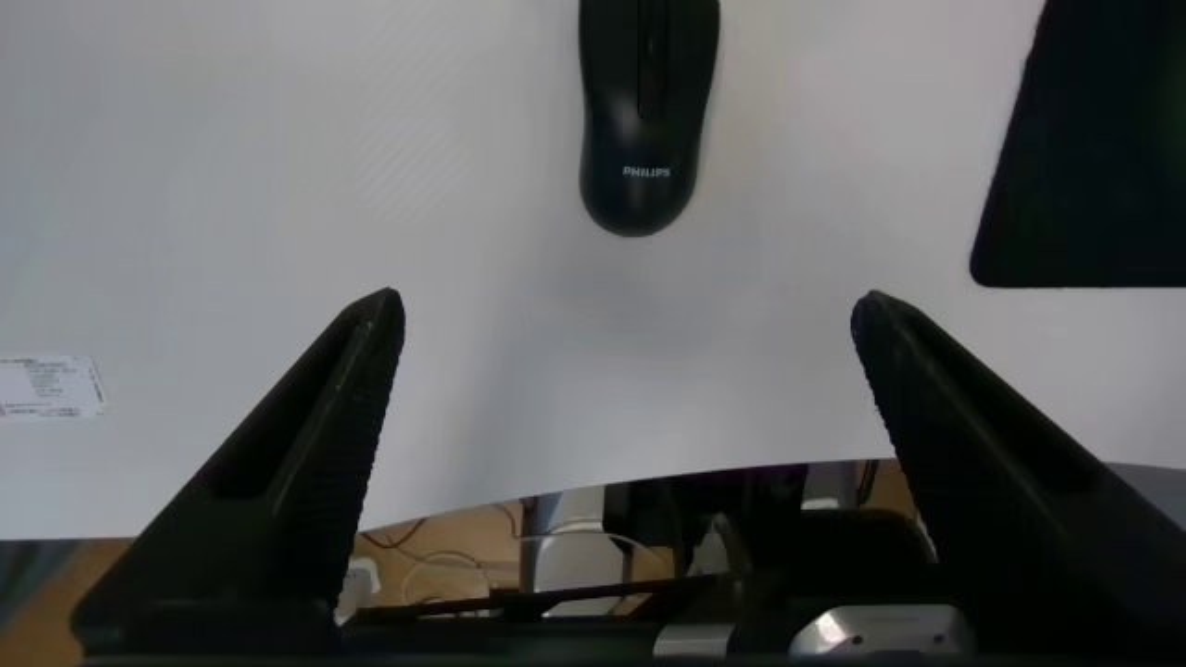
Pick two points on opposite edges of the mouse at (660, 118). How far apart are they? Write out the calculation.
Physical size: about 5.1 cm
Edge pixels: (584, 118), (703, 118)
Apparent size = 703 - 584 = 119 px
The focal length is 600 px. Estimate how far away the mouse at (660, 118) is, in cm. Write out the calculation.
Depth = focal length * physical size / apparent size = 600 * 5.1 / 119 = 25.7 cm
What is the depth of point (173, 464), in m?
0.344
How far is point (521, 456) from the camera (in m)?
0.354
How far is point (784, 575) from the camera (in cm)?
48.8
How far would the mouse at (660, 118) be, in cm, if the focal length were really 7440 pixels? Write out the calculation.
Depth = focal length * physical size / apparent size = 7440 * 5.1 / 119 = 318.9 cm
